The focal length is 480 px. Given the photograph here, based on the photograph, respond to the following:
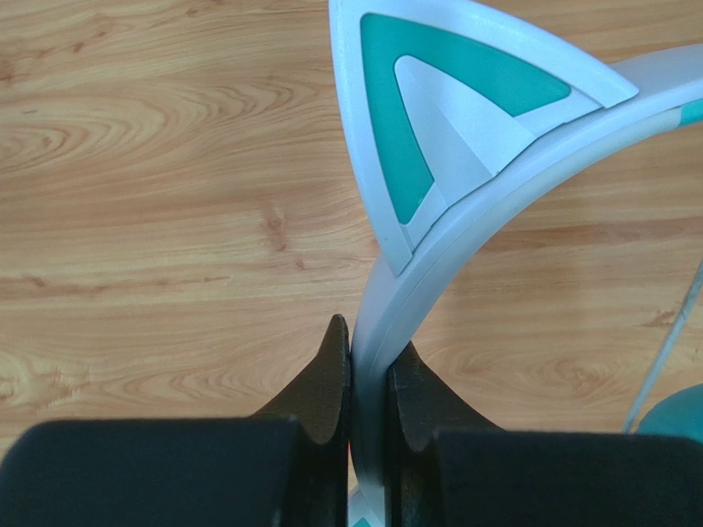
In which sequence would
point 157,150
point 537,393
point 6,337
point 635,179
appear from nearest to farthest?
point 635,179
point 537,393
point 157,150
point 6,337

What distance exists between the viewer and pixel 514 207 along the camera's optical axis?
0.281 ft

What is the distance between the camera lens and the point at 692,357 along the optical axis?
31.6 centimetres

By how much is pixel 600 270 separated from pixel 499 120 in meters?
0.285

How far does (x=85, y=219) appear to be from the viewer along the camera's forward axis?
390 mm

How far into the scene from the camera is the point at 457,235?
89 millimetres

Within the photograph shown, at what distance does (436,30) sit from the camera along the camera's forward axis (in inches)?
2.98

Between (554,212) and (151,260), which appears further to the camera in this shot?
(151,260)

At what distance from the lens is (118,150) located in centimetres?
37.9

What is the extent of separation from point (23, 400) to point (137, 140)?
0.805 feet

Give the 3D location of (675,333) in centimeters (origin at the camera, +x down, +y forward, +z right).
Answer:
(4.8, 31.3, 22.3)

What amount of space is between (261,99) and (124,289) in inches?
7.35

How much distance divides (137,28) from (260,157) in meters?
0.137

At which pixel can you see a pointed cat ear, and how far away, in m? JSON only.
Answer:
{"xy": [428, 121], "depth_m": 0.083}

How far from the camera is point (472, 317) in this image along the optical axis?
0.341 meters

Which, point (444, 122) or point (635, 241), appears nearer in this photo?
point (444, 122)

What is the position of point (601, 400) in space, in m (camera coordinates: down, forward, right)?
(0.098, 0.330, 0.180)

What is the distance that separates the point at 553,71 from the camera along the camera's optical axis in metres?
0.076
